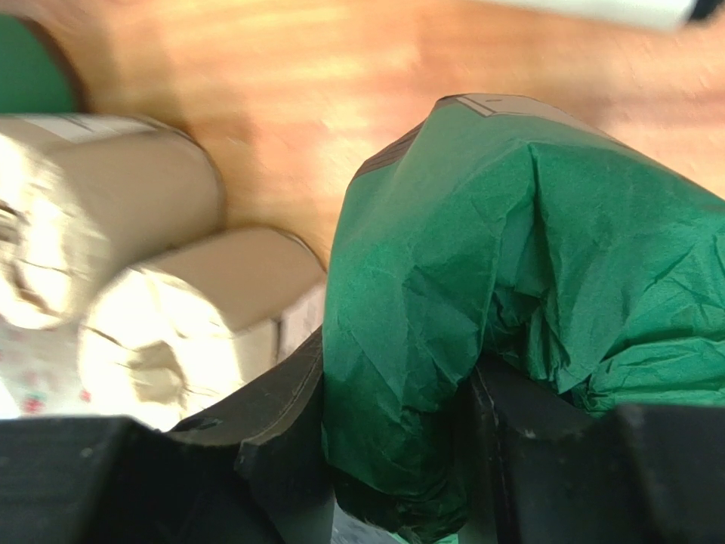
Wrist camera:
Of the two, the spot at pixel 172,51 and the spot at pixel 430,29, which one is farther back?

spot at pixel 172,51

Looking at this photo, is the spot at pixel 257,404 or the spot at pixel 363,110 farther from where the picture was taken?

spot at pixel 363,110

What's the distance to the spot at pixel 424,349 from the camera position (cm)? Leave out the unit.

9.3

